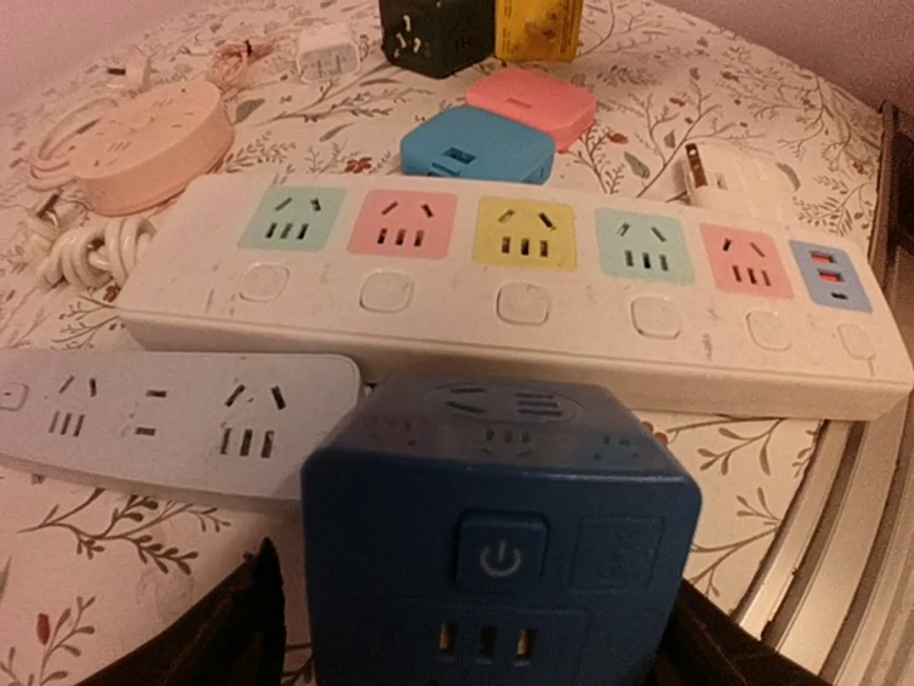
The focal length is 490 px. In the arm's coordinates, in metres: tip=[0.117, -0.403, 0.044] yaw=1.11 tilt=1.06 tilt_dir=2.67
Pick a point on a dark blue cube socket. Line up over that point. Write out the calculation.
Dark blue cube socket: pixel (500, 525)
Where the gripper would land: (454, 583)
Error right in the image ≈ 0.005 m
Error up in the image ≈ 0.003 m
Image right, in the arm's axes = (cos(yaw), sin(yaw)) = (cos(1.11), sin(1.11)) = (0.445, 0.896)
Image up, in the arm's axes = (-sin(yaw), cos(yaw)) = (-0.896, 0.445)
Move = error right × image right + error up × image up = 0.005 × (0.445, 0.896) + 0.003 × (-0.896, 0.445) = (0.000, 0.006) m
Goal = tip + move = (0.117, -0.403) + (0.000, 0.006) = (0.117, -0.397) m
Distance to move = √(0.000² + 0.006²) = 0.006 m
Lined up before the move (within 0.02 m)? 0.006 < 0.02, so yes
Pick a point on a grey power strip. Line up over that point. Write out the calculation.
Grey power strip: pixel (202, 428)
Where the gripper would land: (454, 583)
Error right in the image ≈ -0.071 m
Error up in the image ≈ 0.037 m
Image right, in the arm's axes = (cos(yaw), sin(yaw)) = (cos(1.11), sin(1.11)) = (0.445, 0.896)
Image up, in the arm's axes = (-sin(yaw), cos(yaw)) = (-0.896, 0.445)
Move = error right × image right + error up × image up = -0.071 × (0.445, 0.896) + 0.037 × (-0.896, 0.445) = (-0.065, -0.047) m
Goal = tip + move = (0.117, -0.403) + (-0.065, -0.047) = (0.052, -0.450) m
Distance to move = √((-0.065)² + (-0.047)²) = 0.080 m
Lined up before the move (within 0.02 m)? 0.080 ≥ 0.02, so no
